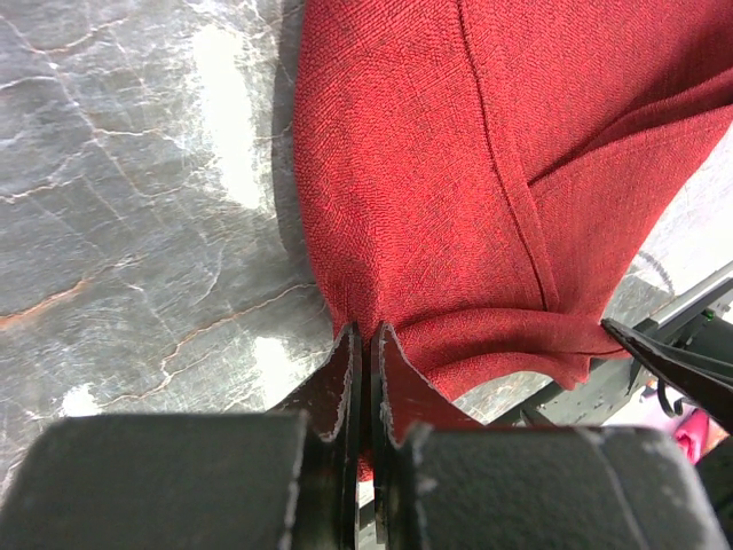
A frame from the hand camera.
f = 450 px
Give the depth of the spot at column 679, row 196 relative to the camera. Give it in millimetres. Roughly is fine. 305
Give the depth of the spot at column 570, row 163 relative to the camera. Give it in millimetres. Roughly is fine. 197
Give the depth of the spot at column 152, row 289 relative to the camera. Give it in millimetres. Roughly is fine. 122
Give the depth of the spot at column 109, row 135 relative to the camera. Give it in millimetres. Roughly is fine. 99
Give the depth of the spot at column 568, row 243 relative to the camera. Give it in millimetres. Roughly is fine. 229
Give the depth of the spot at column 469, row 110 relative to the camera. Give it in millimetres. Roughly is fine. 154
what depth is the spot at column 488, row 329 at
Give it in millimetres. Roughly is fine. 206
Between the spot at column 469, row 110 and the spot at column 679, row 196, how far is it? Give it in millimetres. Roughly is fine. 232
